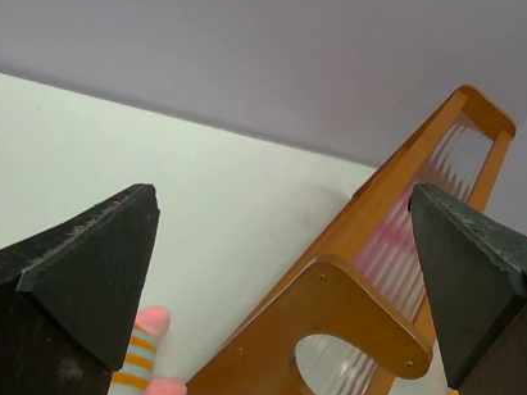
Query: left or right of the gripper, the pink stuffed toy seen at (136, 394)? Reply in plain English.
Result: Compared with the jaws, the pink stuffed toy seen at (136, 394) is off to the left.
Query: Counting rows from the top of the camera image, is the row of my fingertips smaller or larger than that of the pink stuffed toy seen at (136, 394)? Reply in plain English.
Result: The row number is smaller for the fingertips.
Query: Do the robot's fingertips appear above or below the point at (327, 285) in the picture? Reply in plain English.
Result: The robot's fingertips appear above the point at (327, 285) in the picture.
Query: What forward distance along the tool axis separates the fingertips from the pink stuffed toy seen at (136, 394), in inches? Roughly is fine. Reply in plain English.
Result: Depth-wise, along the approach, the pink stuffed toy seen at (136, 394) lies in front of the fingers by 1 inch.
